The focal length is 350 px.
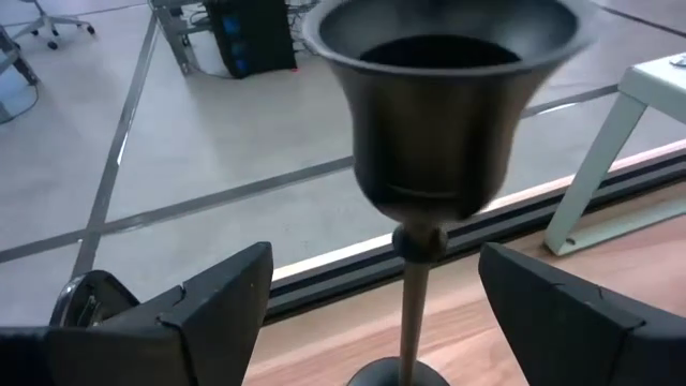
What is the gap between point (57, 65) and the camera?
279.9 centimetres

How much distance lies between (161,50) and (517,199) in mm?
3309

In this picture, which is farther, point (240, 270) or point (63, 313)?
point (63, 313)

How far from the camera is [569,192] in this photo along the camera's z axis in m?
0.22

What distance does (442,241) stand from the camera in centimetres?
7.4

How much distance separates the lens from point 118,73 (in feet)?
8.59

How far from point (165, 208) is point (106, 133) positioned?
89.2 centimetres

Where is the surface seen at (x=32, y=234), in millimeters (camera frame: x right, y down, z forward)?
(-1368, 171, 1499)

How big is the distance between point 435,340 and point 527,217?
11.2 centimetres

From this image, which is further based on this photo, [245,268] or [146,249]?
[146,249]

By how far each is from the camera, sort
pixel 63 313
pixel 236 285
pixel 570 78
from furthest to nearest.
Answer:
pixel 570 78
pixel 63 313
pixel 236 285

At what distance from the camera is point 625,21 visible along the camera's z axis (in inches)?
97.83

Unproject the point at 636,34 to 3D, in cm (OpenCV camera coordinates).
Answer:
(197.8, -109.3, 234.3)

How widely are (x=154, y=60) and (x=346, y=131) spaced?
191.8 cm

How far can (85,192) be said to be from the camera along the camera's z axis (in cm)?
166.9

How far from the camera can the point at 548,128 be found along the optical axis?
175.2 cm

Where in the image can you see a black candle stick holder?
(440, 118)

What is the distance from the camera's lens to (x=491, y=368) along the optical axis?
0.20 meters
